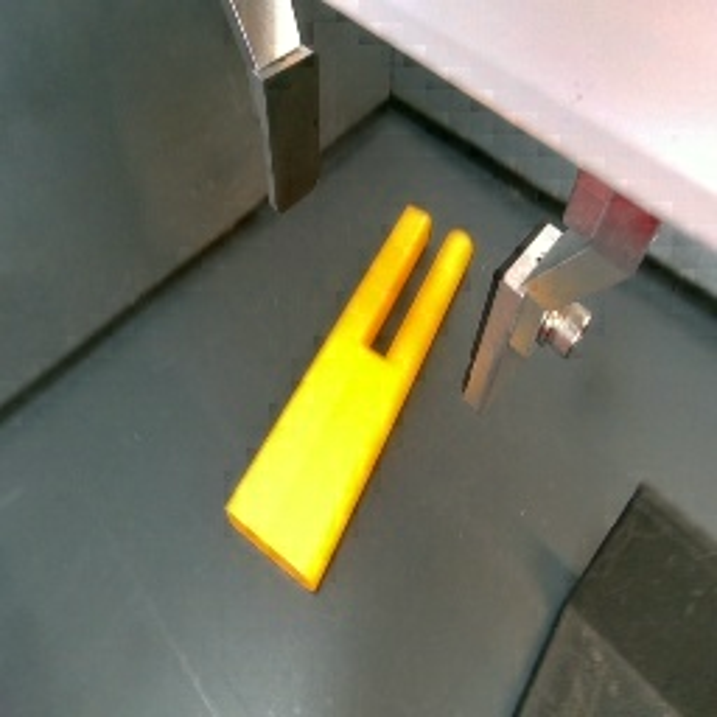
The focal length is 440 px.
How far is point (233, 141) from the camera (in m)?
0.238
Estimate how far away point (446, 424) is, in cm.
19.4
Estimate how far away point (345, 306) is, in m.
0.223
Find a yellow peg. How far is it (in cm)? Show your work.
Pixel: (298, 499)
Edge pixels: (307, 373), (396, 415)
Size in the image = sqrt((396 - 307)**2 + (415 - 373)**2) = 98 px
True size ~ 3.9 cm
Distance from the camera = focal length * true size / size in the image = 440 * 3.9 / 98 = 17.5 cm
